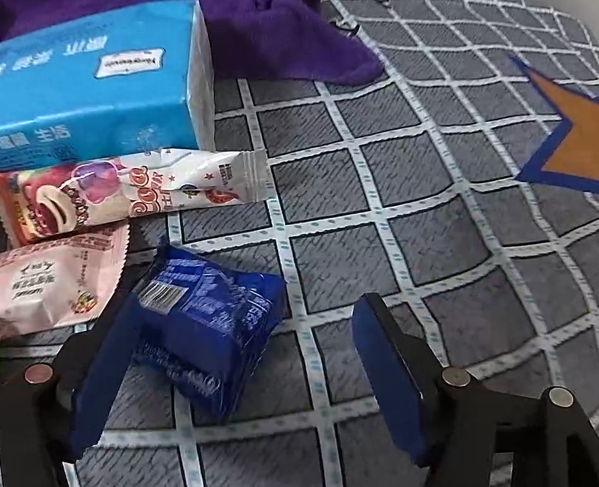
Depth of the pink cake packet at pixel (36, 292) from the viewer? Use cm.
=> Roughly 11.6 cm.
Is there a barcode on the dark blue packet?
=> Yes, there is.
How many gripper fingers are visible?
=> Two fingers
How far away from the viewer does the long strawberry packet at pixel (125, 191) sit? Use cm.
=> Roughly 13.7 cm.
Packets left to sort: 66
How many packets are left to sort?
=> 66 packets
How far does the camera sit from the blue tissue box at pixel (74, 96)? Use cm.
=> Roughly 12.1 cm.
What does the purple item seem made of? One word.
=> Fabric
